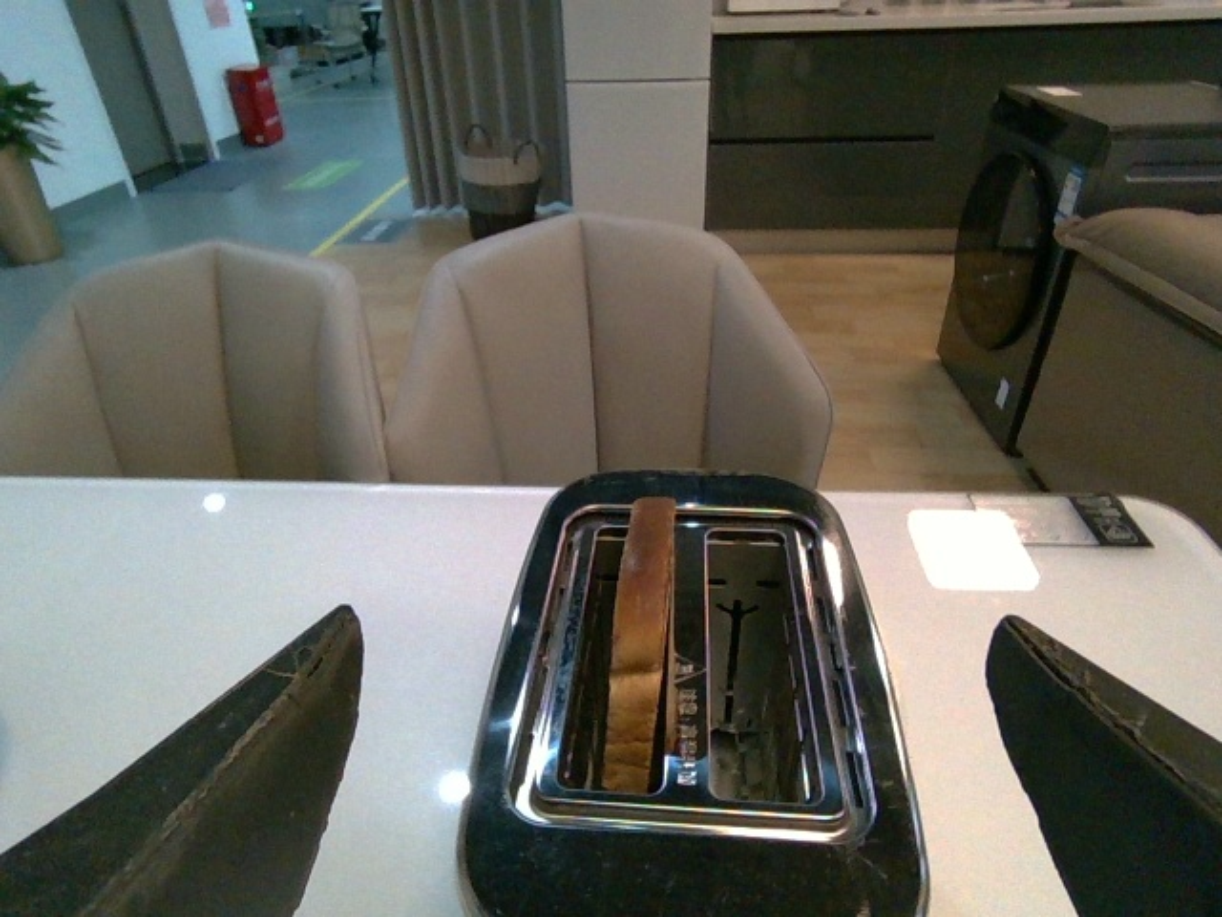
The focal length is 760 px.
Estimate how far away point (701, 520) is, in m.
0.378
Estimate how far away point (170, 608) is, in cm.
61.7
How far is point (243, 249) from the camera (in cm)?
86.4
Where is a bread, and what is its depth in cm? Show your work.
Position in the image: (640, 640)
Edge pixels: (611, 642), (668, 646)
Size in pixels = sqrt((668 - 611)^2 + (646 - 642)^2) = 57 px
Real size: about 2.1 cm
Depth = focal length * real size / size in pixels = 760 * 2.1 / 57 = 28.0 cm
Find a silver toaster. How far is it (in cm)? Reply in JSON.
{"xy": [692, 841], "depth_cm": 23.8}
